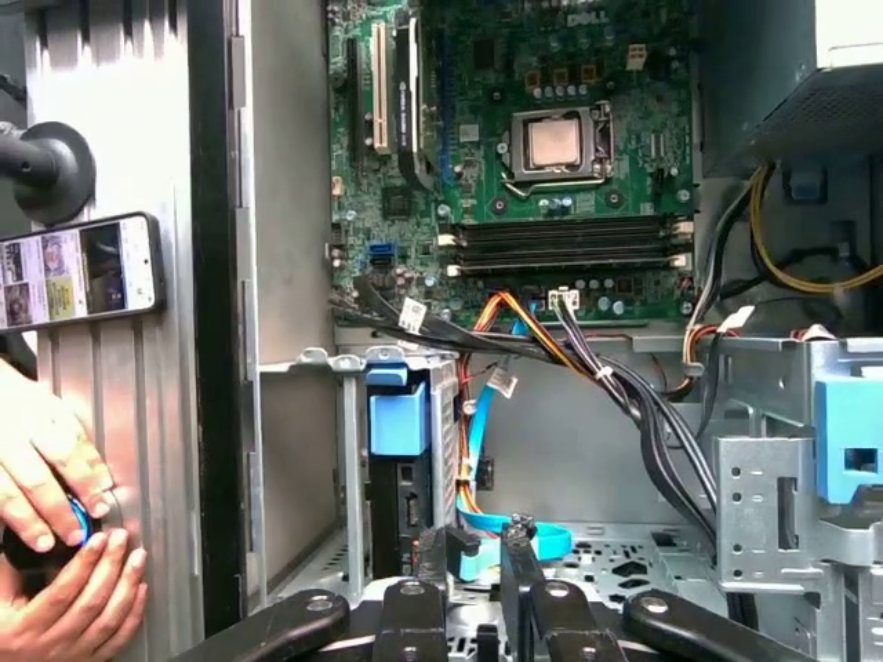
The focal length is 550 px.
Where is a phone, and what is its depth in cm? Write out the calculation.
Pixel: (97, 269)
Edge pixels: (70, 226), (85, 320)
Span in pixels = sqrt((85 - 70)**2 + (320 - 226)**2) = 95 px
Physical span ~ 7.7 cm
Depth = focal length * physical span / span in pixels = 550 * 7.7 / 95 = 44.6 cm
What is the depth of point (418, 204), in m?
0.380
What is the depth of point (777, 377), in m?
0.236
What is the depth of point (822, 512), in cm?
20.7
